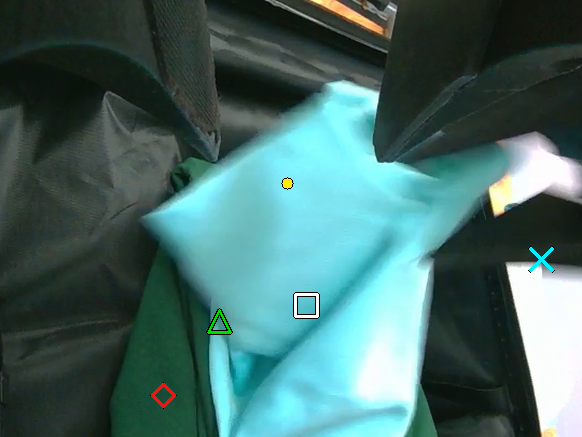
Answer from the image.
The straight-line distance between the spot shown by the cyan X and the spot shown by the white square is 10.3 centimetres.
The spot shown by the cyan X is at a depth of 19.6 centimetres.
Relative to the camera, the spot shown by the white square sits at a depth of 21.7 centimetres.
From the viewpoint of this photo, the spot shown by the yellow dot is 20.9 centimetres away.
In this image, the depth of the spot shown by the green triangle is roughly 23.3 centimetres.
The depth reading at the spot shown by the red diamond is 23.5 centimetres.
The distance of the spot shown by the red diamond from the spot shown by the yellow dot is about 12.6 centimetres.
